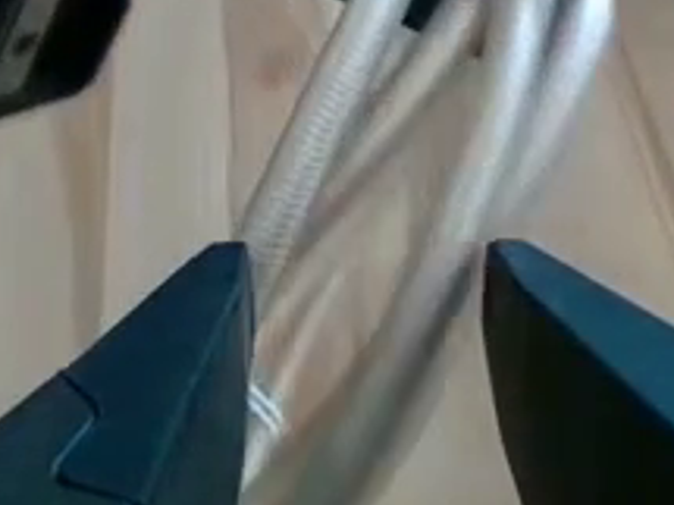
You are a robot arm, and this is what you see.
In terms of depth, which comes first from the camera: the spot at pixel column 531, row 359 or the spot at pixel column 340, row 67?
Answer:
The spot at pixel column 531, row 359.
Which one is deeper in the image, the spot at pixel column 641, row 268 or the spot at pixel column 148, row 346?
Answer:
The spot at pixel column 641, row 268.
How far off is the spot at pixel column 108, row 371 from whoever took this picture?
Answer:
7.6 centimetres.
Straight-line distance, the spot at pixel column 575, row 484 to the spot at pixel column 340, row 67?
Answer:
5.5 centimetres.
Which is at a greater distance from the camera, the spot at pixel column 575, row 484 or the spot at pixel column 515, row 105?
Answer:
The spot at pixel column 515, row 105.
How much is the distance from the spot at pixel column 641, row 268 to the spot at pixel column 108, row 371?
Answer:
25.7 centimetres.
